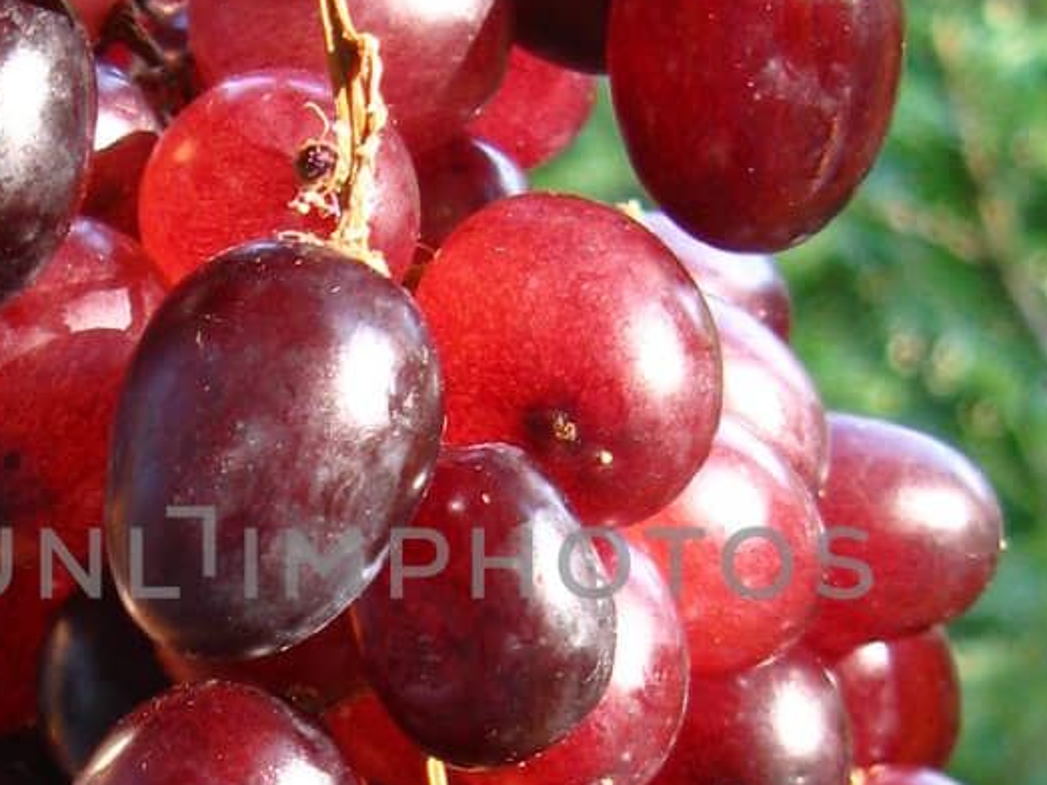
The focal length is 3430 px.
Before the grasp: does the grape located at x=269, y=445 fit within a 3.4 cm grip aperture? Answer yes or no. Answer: Yes.
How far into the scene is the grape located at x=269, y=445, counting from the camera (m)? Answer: It's 0.183 m away.
